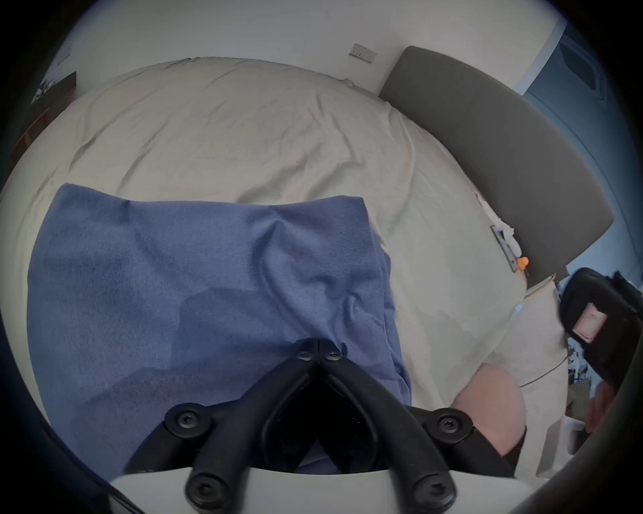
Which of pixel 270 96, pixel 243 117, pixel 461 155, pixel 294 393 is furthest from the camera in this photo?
pixel 461 155

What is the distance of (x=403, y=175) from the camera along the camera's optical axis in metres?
0.297

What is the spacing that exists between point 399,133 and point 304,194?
50.2 cm

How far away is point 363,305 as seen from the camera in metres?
0.115

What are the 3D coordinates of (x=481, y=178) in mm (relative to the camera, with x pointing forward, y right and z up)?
(575, 673, 335)

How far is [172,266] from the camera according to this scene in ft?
0.337

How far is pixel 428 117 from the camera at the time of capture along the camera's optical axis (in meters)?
0.732

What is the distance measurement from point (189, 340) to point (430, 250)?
0.848 feet

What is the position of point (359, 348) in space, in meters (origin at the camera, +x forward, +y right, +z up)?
(0.106, 0.023, -0.055)

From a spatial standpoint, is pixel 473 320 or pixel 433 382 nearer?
pixel 433 382

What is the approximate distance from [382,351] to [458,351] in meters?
0.134

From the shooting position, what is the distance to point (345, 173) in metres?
0.226

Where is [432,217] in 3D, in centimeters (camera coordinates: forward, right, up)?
(26.3, 17.3, 6.3)

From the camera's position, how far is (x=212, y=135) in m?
0.183

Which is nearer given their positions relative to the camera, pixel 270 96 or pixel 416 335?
pixel 416 335

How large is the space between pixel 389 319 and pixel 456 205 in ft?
1.199

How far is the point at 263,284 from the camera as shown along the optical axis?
0.118 metres

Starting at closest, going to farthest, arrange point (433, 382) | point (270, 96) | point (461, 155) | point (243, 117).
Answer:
point (433, 382), point (243, 117), point (270, 96), point (461, 155)

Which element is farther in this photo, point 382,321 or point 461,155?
point 461,155

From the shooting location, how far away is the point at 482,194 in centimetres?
58.5

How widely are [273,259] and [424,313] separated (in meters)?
0.149

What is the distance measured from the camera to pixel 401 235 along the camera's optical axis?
20.5 centimetres

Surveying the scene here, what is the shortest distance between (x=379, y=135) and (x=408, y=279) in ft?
1.210
